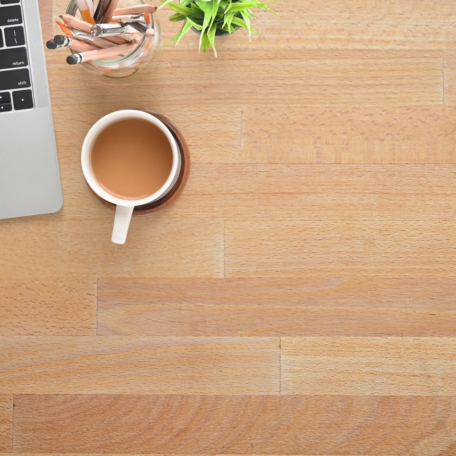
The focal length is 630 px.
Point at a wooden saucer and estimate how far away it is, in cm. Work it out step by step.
Position in the image: (176, 184)
Edge pixels: (142, 215), (182, 132)
Size in pixels = √((182 - 142)² + (215 - 132)²) = 92 px
True size ≈ 8.1 cm
Depth = focal length · true size / size in pixels = 630 · 8.1 / 92 = 55.5 cm
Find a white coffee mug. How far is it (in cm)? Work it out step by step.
Position in the image: (117, 200)
Edge pixels: (123, 242), (128, 109)
Size in pixels = √((128 - 123)² + (242 - 109)²) = 133 px
True size ≈ 10.7 cm
Depth = focal length · true size / size in pixels = 630 · 10.7 / 133 = 50.7 cm
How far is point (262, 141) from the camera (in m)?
0.562
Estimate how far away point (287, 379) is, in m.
0.561
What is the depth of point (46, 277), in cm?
56.5
